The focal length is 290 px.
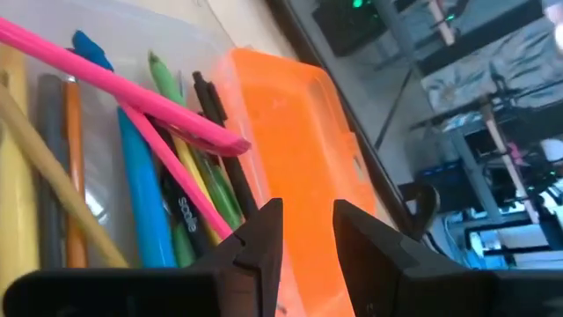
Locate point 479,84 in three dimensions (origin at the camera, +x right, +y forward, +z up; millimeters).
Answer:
(1956, 2803, 757)

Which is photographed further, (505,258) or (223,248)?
(505,258)

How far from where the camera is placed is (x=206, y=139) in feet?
0.532

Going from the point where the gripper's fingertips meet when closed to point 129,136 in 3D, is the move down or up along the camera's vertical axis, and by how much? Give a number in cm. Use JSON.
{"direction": "up", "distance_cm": 3.1}

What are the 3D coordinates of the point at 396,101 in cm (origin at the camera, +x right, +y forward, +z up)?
(123.2, 307.6, 63.5)

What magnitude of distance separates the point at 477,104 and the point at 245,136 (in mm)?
3375

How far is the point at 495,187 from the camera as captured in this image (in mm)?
2917

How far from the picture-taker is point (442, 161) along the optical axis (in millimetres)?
3008

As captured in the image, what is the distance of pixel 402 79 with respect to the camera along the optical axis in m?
2.976

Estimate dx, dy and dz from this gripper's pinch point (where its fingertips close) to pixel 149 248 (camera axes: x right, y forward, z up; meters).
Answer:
(-0.069, 0.018, -0.021)

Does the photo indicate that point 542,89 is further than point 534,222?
No

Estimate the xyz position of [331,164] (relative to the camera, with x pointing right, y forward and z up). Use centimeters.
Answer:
(4.9, 28.8, -0.4)

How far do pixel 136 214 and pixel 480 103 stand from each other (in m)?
3.453

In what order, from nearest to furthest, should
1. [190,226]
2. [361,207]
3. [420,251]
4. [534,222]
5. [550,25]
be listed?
[420,251]
[190,226]
[361,207]
[550,25]
[534,222]

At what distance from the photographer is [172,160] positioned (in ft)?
0.485

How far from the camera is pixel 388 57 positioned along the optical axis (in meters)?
2.849

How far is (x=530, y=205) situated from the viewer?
284.0cm

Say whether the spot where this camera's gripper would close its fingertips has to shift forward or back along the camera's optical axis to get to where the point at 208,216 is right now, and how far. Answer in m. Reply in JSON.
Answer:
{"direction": "forward", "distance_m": 0.041}

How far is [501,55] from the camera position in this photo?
2.661m

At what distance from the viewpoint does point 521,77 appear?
2627mm

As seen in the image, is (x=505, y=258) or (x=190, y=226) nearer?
(x=190, y=226)

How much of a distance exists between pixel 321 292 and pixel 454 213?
137.43 inches

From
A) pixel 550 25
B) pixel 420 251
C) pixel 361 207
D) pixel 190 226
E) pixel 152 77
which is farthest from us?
pixel 550 25

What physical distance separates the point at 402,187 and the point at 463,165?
2958 millimetres

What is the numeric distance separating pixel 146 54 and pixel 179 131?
72 mm

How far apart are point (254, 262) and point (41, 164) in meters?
0.108

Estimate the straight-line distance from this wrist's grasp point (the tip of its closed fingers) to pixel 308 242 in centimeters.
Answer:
14.0
